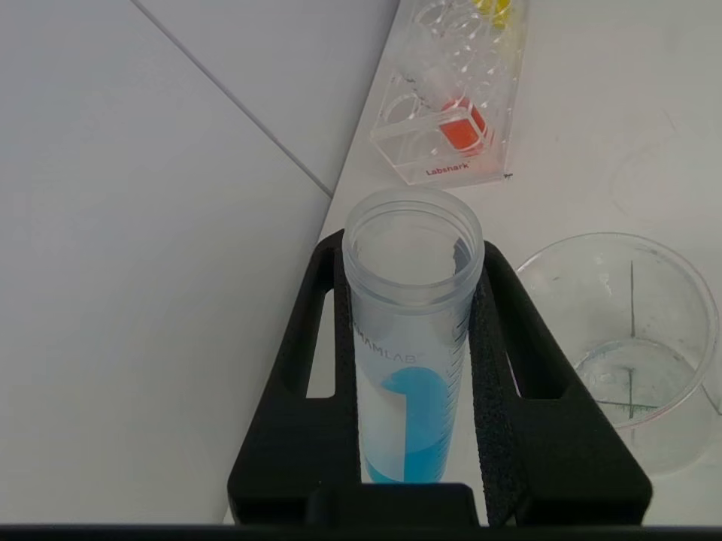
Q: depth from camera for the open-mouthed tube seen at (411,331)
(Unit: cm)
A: 10.9 centimeters
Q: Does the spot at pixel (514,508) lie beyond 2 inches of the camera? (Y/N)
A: Y
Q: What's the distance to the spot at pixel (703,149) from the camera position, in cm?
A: 30.9 centimeters
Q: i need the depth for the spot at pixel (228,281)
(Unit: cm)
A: 38.8 centimeters
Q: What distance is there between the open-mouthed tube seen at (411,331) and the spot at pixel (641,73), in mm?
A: 360 millimeters
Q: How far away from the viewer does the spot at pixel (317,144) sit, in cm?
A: 48.0 centimeters
